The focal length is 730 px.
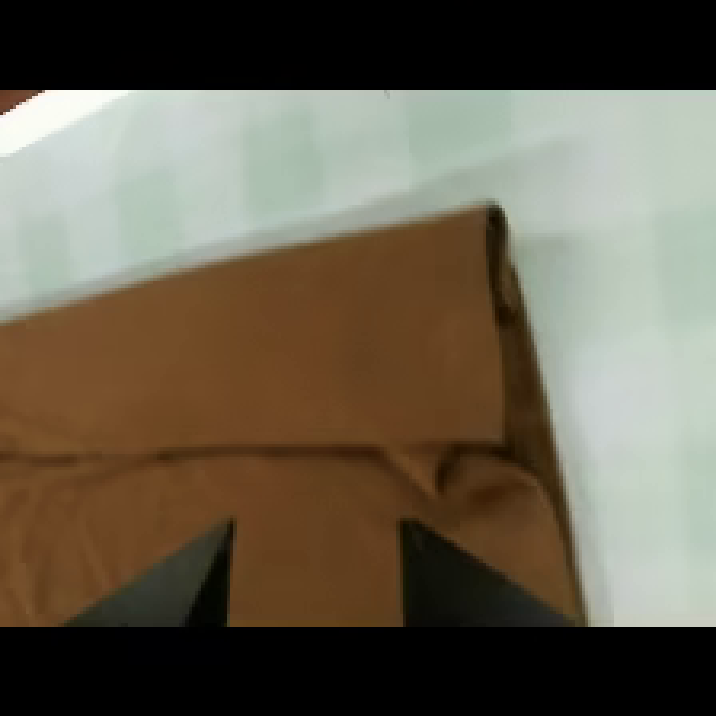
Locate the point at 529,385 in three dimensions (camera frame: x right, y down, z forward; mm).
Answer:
(79, -5, 267)

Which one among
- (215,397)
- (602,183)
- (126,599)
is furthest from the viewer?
(215,397)

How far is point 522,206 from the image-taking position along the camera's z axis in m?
0.263

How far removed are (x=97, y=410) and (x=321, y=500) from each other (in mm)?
132

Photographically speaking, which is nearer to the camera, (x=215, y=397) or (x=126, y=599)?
(x=126, y=599)

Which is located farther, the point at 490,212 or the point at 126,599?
the point at 490,212

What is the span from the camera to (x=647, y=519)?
0.256 m

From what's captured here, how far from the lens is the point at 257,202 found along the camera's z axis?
324 millimetres

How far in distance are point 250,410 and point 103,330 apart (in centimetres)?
9.5

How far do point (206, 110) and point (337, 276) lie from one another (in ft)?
0.352

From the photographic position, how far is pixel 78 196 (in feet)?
1.258

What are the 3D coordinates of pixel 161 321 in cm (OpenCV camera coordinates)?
(-7.0, -3.6, 34.3)

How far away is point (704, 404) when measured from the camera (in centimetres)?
24.1

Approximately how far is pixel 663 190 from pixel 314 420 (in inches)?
6.01

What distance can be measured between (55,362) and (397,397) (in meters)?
0.196

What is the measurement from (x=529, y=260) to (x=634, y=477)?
8.5cm

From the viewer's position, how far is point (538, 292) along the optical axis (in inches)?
10.42

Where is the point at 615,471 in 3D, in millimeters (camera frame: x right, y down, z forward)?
(108, 26, 259)

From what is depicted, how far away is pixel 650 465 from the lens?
25.2 cm

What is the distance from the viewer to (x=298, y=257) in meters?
0.301

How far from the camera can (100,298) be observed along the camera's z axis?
1.190 ft

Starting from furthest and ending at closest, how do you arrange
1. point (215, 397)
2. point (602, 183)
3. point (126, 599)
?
point (215, 397) → point (602, 183) → point (126, 599)
